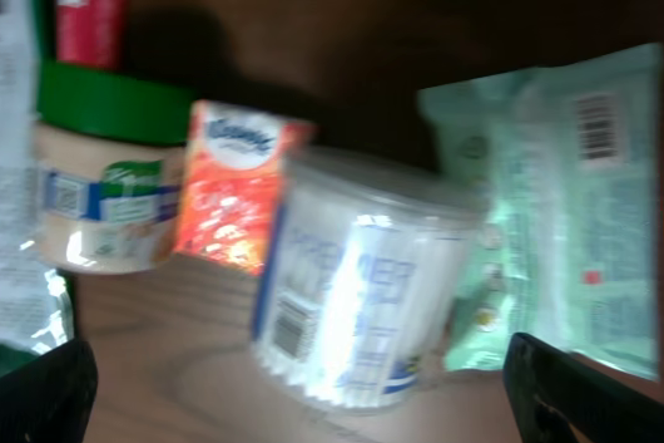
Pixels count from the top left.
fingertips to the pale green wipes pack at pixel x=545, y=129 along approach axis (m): 0.083
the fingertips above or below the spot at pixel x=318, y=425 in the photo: above
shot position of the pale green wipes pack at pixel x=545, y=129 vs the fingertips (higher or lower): higher
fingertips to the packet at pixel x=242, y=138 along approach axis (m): 0.103
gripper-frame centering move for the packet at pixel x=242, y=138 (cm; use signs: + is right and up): [-2.3, 3.2]
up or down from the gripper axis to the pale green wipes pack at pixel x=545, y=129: up
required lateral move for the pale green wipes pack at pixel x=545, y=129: right
